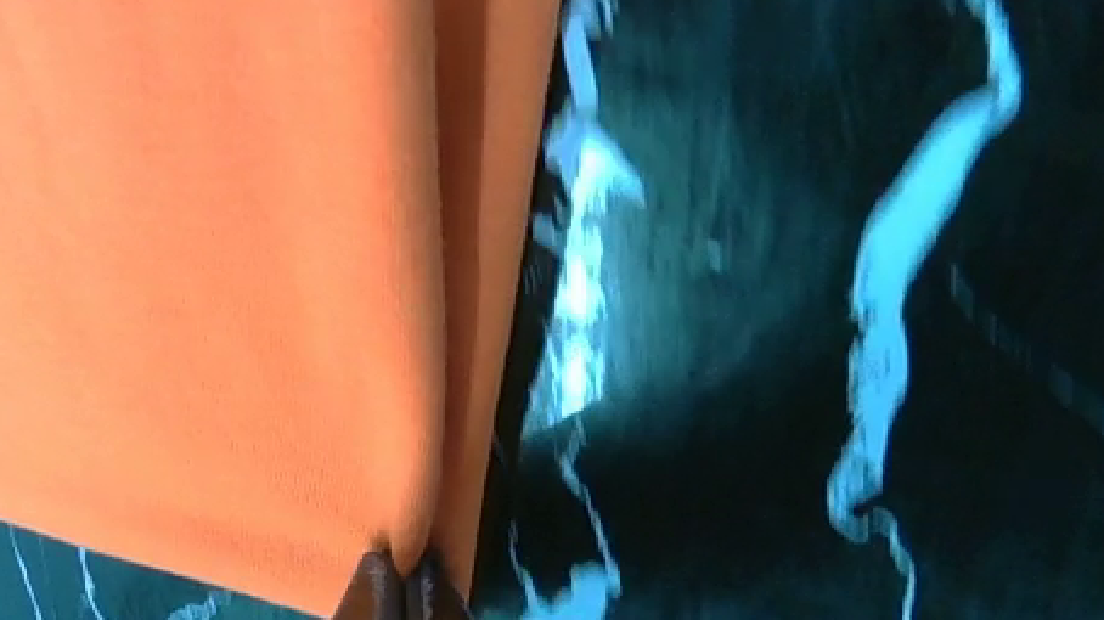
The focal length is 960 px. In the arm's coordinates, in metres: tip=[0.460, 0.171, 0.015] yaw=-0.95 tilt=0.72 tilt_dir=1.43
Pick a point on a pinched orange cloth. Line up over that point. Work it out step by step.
Pinched orange cloth: pixel (91, 186)
Spot straight below the gripper: (419, 562)
Error right in the picture: about -0.057 m
Error up in the picture: about 0.056 m
Picture right, in the arm's axes = (cos(yaw), sin(yaw)) = (cos(-0.95), sin(-0.95)) = (0.582, -0.813)
Picture up, in the arm's axes = (-sin(yaw), cos(yaw)) = (0.813, 0.582)
Move = error right * picture right + error up * picture up = -0.057 * (0.582, -0.813) + 0.056 * (0.813, 0.582) = (0.012, 0.079) m
Goal = tip + move = (0.460, 0.171) + (0.012, 0.079) = (0.472, 0.250) m
Distance to move = sqrt(0.012^2 + 0.079^2) = 0.080 m
Lined up to begin with (within 0.02 m)? 0.080 >= 0.02, so no
